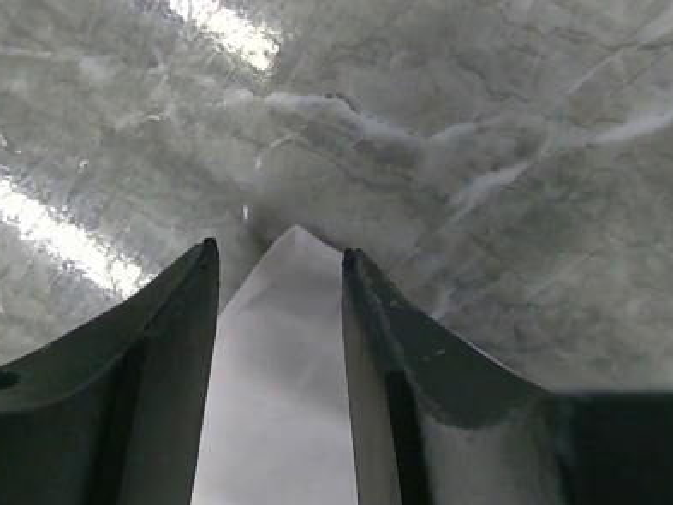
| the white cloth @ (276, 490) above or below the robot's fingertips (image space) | below |
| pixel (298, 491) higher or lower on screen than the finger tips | lower |
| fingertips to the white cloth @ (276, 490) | 0.074 meters |
